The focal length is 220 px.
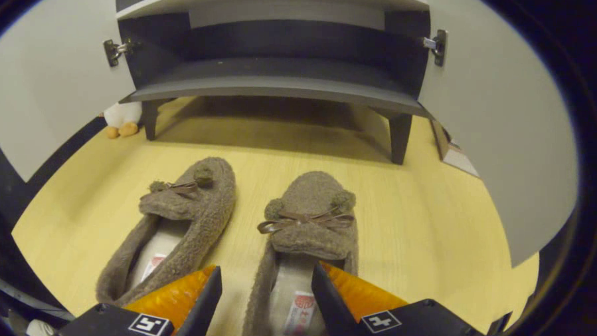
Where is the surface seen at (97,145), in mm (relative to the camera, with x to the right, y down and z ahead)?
(-475, -79, 336)

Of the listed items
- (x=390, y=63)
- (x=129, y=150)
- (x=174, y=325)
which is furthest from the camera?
(x=390, y=63)

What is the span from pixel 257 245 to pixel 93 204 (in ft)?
0.93

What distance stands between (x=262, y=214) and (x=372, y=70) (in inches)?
14.67

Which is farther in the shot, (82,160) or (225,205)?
(82,160)

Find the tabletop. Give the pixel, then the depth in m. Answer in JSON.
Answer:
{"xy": [431, 233], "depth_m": 0.242}

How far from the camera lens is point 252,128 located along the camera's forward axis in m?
0.39

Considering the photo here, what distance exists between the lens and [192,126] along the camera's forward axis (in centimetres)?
39.2

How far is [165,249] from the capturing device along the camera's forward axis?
0.17 m

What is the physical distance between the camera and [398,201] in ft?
0.92

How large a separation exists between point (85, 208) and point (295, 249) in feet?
1.12

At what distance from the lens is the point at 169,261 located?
5.13 inches

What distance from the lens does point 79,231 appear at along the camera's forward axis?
17.2 cm

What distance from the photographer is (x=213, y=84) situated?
25.7 cm

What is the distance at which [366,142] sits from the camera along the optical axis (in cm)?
38.5

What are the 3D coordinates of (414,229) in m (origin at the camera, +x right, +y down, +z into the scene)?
(0.161, 0.087, 0.246)

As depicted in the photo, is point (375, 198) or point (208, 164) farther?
point (375, 198)

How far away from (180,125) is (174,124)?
0.063ft
